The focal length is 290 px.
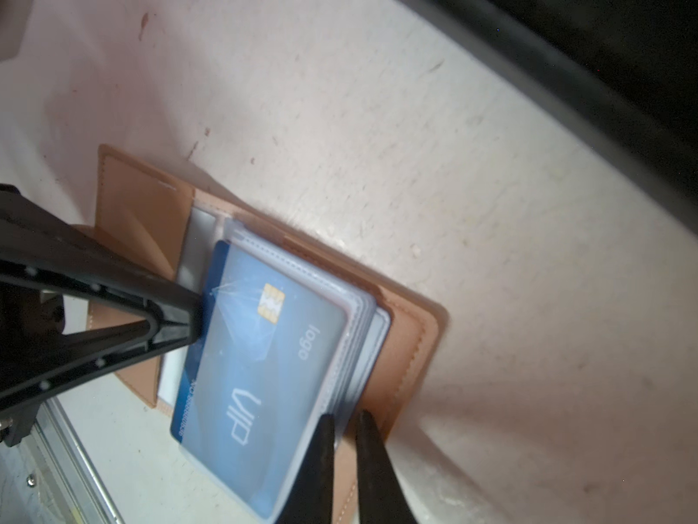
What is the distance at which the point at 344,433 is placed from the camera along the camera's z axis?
9.9 centimetres

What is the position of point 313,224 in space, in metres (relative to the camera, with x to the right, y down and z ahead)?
(-0.012, -0.012, 0.099)

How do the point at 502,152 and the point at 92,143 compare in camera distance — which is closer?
the point at 502,152

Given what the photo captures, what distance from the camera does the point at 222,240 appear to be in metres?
0.100

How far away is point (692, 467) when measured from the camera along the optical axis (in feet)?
0.221

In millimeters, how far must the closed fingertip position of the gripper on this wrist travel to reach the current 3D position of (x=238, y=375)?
41

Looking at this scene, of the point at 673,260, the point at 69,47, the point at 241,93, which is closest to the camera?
the point at 673,260

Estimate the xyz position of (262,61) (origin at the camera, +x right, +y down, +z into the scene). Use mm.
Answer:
(-29, -63, 98)

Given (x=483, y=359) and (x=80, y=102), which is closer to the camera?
(x=483, y=359)

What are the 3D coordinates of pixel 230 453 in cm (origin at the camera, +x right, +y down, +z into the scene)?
(-4.4, 6.7, 10.9)

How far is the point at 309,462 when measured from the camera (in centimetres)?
7.2

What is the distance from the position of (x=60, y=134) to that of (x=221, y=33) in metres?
0.125

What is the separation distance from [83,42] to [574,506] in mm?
254

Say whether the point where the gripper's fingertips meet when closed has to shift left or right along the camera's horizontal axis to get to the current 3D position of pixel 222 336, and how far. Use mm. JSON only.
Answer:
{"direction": "left", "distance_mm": 44}

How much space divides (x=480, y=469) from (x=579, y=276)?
5.9cm

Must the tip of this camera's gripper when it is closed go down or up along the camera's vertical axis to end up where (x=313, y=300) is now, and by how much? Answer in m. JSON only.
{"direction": "up", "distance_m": 0.039}

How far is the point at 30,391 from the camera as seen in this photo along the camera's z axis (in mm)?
93

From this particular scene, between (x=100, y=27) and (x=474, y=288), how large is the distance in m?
0.190

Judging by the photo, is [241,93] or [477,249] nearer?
[477,249]

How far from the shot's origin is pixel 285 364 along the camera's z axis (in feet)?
0.315

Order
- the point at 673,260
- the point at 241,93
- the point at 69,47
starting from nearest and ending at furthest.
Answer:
the point at 673,260 < the point at 241,93 < the point at 69,47

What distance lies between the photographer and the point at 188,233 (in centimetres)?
11.8

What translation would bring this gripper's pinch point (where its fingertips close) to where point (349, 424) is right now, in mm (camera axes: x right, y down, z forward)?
(2, 1, 4)

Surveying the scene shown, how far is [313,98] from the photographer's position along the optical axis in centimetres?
9.2

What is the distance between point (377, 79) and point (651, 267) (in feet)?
0.261

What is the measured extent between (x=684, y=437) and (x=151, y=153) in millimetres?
193

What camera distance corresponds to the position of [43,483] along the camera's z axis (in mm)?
227
